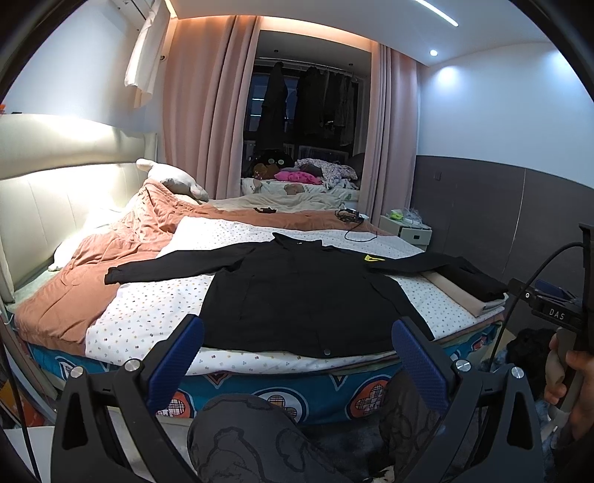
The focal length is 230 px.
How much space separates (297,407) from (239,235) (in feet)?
2.63

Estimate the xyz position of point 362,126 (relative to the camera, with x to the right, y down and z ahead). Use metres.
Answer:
(0.817, -1.517, 2.375)

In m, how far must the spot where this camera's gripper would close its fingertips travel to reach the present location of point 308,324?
0.38

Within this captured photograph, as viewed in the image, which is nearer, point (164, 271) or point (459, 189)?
point (164, 271)

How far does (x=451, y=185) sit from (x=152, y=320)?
83.93 inches

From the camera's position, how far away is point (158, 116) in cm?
157.1

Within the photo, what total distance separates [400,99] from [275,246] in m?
1.98

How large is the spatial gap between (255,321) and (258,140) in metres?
2.17

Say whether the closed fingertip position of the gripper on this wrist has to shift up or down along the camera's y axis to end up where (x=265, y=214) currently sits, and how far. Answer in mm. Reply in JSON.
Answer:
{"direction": "up", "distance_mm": 243}

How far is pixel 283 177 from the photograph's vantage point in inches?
83.76

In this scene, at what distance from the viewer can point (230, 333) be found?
432mm

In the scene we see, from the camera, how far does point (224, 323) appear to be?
1.499 ft

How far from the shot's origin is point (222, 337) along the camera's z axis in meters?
0.42

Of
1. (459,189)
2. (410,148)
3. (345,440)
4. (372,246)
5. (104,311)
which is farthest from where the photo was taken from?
(410,148)

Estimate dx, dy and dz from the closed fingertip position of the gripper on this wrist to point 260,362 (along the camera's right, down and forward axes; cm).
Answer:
(-6.5, 17.1, 25.9)

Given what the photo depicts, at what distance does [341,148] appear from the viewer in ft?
8.66

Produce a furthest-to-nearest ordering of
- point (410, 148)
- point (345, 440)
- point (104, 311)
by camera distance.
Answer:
point (410, 148), point (345, 440), point (104, 311)

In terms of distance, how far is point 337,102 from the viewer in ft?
6.64

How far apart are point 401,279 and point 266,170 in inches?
73.11

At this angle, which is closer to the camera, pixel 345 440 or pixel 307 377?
pixel 307 377

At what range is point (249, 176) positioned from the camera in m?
2.17

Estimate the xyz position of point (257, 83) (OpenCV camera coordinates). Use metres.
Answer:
(-0.441, -1.980, 2.115)

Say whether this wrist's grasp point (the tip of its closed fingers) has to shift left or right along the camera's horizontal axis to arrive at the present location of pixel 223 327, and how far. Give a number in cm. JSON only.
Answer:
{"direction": "left", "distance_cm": 14.9}

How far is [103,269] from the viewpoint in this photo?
59.5cm

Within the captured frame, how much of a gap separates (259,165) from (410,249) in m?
1.72

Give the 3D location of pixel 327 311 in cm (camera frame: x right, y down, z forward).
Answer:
(7.9, 14.5, 54.2)

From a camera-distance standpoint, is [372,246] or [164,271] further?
[372,246]
